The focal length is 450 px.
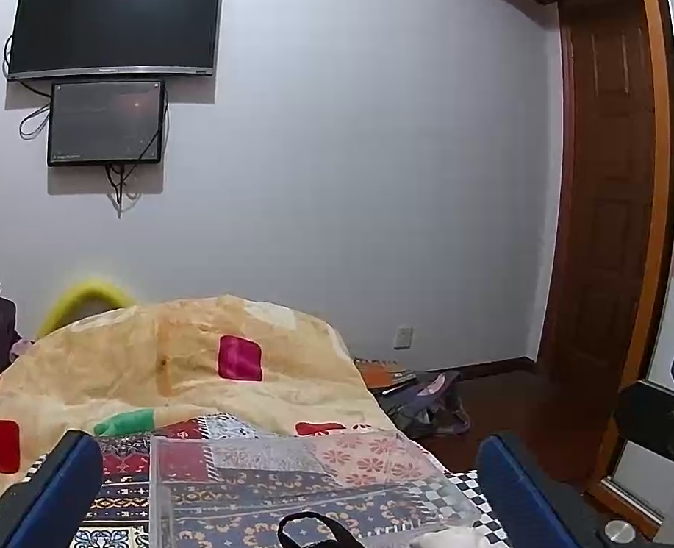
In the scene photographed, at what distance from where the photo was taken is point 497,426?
5.783 ft

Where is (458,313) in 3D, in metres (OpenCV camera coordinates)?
(0.585, 0.184, 2.116)

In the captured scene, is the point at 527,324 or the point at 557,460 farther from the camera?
the point at 527,324

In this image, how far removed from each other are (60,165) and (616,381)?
2.44 metres

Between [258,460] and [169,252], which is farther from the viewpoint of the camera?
[169,252]

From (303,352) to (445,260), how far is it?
127.1cm

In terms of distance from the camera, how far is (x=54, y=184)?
1.32 meters

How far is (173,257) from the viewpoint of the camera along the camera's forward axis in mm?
1548

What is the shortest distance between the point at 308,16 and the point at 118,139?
86.2 cm

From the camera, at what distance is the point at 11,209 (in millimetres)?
1270

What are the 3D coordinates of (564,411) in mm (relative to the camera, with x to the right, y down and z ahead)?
(1121, 641, 1929)

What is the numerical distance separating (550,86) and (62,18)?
227.9cm

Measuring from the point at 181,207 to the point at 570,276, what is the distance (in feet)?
6.08

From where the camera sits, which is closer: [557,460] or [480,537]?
[480,537]

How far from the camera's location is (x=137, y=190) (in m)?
1.45

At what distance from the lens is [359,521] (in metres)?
0.40

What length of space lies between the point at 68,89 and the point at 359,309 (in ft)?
4.62

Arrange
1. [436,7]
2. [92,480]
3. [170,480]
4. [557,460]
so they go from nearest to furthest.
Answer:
[92,480]
[170,480]
[557,460]
[436,7]

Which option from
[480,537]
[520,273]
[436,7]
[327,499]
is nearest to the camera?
[480,537]

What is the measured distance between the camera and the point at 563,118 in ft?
6.88

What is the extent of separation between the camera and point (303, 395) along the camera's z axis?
796 mm

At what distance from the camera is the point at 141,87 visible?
51.85 inches

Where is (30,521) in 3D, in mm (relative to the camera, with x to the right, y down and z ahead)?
(-59, 48, 63)
